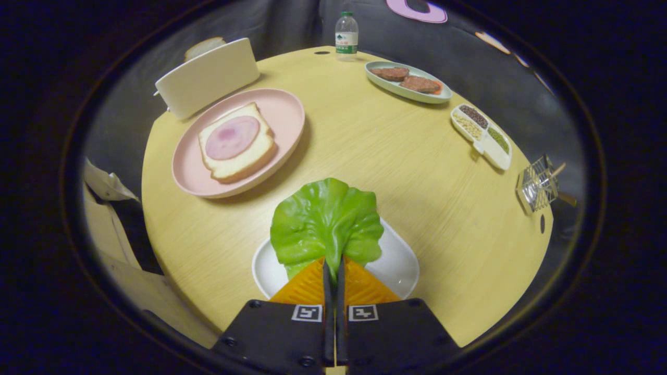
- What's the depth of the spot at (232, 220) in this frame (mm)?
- 168 mm.
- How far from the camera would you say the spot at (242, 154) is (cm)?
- 16.9 cm.
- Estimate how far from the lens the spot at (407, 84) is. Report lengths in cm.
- 26.0 cm.
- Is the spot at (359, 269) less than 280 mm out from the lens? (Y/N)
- Y.
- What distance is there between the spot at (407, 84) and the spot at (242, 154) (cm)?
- 33.8 cm.
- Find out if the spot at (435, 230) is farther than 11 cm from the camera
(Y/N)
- Y.
